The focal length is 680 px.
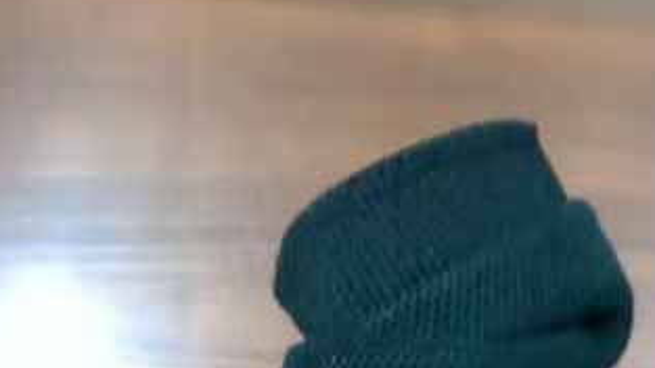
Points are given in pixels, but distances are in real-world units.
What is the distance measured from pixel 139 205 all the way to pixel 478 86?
11.95 inches

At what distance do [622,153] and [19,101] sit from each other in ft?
1.675

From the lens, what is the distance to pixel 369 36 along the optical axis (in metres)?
0.609

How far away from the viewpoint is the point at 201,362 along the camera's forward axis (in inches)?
19.35

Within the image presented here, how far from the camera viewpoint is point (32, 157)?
0.549 metres

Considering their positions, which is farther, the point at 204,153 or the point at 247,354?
the point at 204,153

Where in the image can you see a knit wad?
(444, 291)

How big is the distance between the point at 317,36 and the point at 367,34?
0.150 ft

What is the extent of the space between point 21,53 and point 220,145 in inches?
7.72

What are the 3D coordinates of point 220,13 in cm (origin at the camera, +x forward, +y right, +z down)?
(61.4, -9.6, -15.5)

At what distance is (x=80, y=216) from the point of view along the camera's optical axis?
531 mm

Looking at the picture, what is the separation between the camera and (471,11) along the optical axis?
0.626 m

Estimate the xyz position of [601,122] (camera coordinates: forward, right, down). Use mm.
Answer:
(584, 240, -54)

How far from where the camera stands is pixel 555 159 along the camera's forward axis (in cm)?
56.8

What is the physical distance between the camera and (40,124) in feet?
1.842

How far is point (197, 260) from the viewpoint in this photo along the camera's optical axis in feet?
1.709
